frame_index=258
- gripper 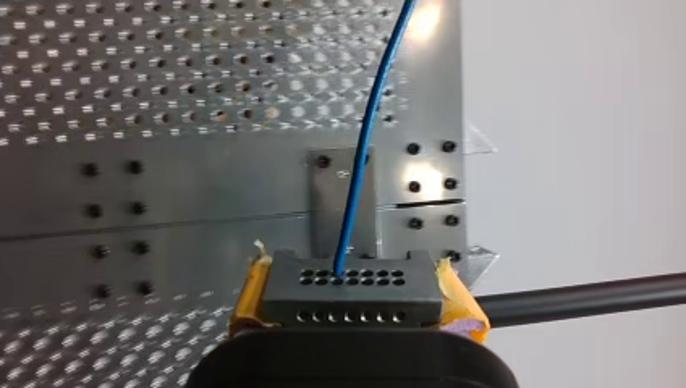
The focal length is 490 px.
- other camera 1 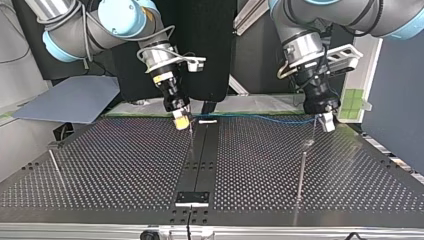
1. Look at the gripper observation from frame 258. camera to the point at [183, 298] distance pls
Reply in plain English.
37.4 centimetres, roughly.
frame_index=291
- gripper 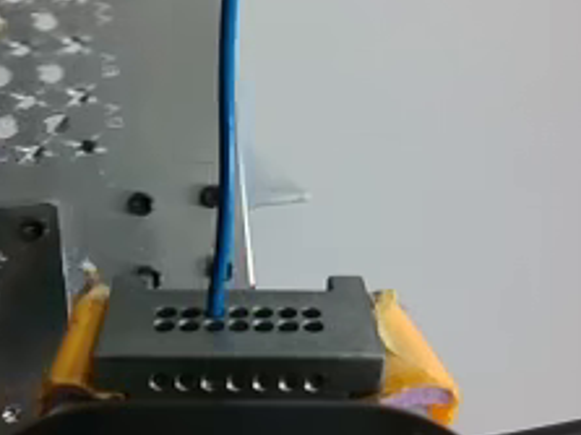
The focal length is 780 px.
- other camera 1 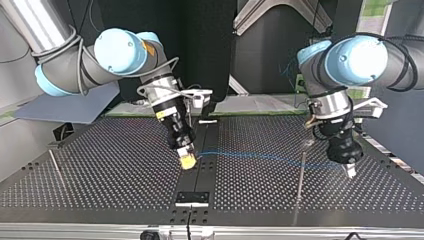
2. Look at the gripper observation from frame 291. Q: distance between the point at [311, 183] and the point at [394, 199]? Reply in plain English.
I'd say 4.2 centimetres.
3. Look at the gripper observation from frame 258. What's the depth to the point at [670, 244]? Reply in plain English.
It's about 46.4 centimetres away.
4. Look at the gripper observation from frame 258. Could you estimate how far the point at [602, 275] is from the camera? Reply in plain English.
Its depth is about 46.2 centimetres.
